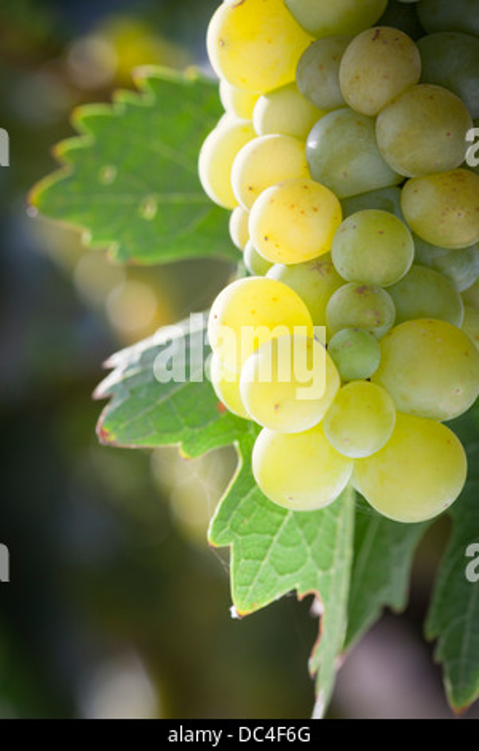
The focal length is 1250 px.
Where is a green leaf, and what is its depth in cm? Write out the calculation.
Position in the image: (289, 560)
Opposite edges: (238, 448), (331, 691)
Size in pixels = sqrt((331 - 238)^2 + (691 - 448)^2) = 260 px
True size: about 4.8 cm
Distance = focal length * true size / size in pixels = 1250 * 4.8 / 260 = 23.1 cm
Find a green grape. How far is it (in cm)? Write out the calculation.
Position in the image: (414, 472)
Opposite edges: (371, 504), (457, 438)
Size in pixels = sqrt((457 - 371)^2 + (504 - 438)^2) = 108 px
True size: about 1.6 cm
Distance = focal length * true size / size in pixels = 1250 * 1.6 / 108 = 18.5 cm
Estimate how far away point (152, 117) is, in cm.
30.4
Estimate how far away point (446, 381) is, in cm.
18.6
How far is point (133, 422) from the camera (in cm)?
23.9
